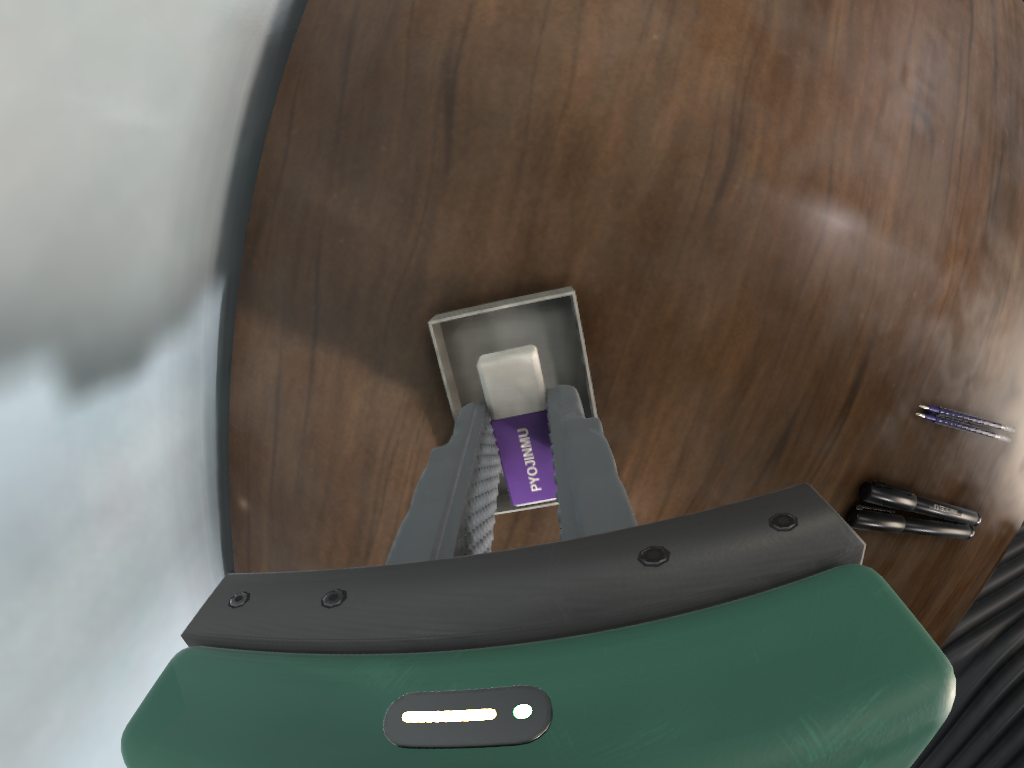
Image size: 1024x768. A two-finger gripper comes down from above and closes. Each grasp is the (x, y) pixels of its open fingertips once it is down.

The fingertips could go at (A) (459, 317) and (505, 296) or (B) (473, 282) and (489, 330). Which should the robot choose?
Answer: B

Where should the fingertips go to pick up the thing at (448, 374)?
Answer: [[423, 376], [608, 338]]

